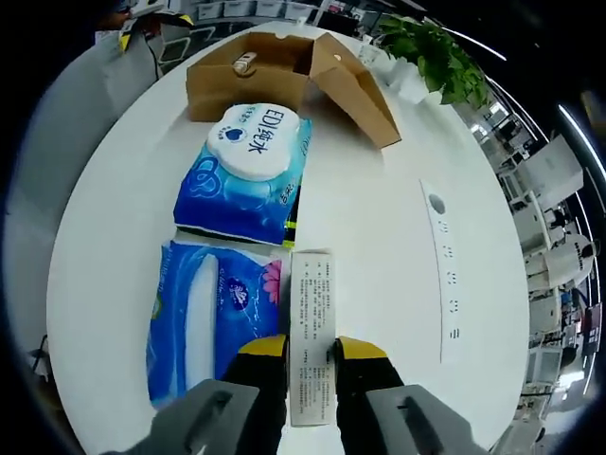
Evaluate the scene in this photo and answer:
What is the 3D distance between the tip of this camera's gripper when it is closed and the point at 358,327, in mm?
72

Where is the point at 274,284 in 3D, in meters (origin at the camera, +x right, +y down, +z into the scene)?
(-0.027, 0.028, 0.132)

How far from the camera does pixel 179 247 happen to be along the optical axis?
4.28 inches

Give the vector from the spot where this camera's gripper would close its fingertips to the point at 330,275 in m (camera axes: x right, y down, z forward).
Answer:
(0.000, -0.035, 0.003)

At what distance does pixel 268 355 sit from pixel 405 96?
0.707 metres

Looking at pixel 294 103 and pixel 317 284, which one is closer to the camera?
pixel 317 284

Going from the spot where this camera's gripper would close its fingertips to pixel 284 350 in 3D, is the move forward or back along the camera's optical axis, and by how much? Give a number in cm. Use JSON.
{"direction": "back", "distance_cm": 3.5}

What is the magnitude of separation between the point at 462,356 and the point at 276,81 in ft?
1.501

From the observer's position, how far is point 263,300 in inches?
4.84

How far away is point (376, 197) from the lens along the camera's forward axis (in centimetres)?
24.9

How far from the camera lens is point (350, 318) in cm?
18.5

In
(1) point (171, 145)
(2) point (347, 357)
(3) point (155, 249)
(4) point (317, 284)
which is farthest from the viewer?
(1) point (171, 145)

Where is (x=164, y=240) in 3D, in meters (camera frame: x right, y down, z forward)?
(-0.145, -0.004, 0.155)

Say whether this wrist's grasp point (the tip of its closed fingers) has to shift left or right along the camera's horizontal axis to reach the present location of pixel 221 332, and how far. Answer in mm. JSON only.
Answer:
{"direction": "left", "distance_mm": 65}

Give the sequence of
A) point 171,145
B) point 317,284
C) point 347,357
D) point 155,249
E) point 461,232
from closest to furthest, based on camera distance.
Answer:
point 347,357 < point 317,284 < point 155,249 < point 171,145 < point 461,232

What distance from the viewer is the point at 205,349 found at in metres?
0.093

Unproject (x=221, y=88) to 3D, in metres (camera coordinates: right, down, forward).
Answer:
(-0.112, -0.190, 0.169)

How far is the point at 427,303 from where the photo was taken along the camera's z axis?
0.220m

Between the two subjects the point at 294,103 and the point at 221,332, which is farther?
the point at 294,103

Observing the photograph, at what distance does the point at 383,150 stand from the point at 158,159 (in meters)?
0.337

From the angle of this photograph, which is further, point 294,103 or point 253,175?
point 294,103

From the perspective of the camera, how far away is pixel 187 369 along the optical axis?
0.084 metres

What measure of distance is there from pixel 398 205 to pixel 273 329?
0.228 m

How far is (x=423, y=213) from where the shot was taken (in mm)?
271

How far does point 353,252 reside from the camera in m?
0.211

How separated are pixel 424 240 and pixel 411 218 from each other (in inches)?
1.44

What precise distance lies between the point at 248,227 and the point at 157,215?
0.371 ft
